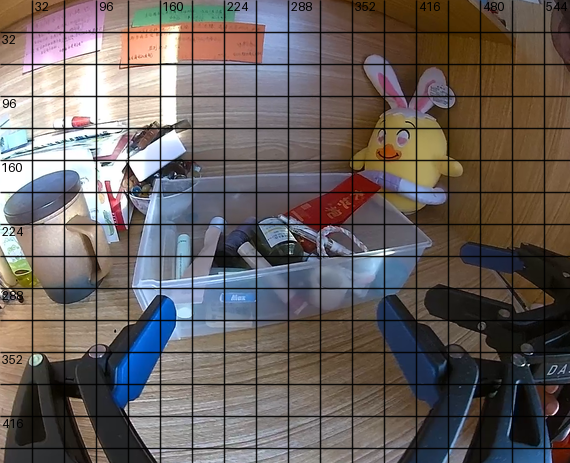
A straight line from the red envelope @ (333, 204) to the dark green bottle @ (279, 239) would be 10.1 cm long.
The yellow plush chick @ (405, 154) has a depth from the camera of 34.2 cm.
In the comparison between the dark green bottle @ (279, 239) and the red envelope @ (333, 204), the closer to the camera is the dark green bottle.
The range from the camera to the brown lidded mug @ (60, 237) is 15.1 cm.
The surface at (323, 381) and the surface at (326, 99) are 40.1 cm apart.
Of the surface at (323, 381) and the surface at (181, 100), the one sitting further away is the surface at (181, 100).
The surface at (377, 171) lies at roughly 36.3 cm from the camera.
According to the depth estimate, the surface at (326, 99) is 38.3 cm from the camera.
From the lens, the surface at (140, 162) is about 26.6 cm away.
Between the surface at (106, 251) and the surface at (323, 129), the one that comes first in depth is the surface at (106, 251).
